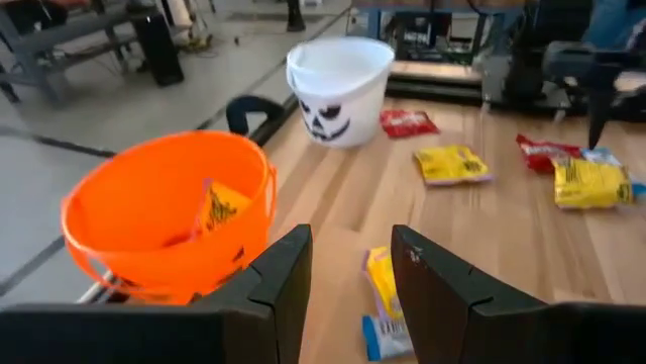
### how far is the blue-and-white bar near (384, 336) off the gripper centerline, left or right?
3 centimetres right

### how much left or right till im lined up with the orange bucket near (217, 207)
11 centimetres left

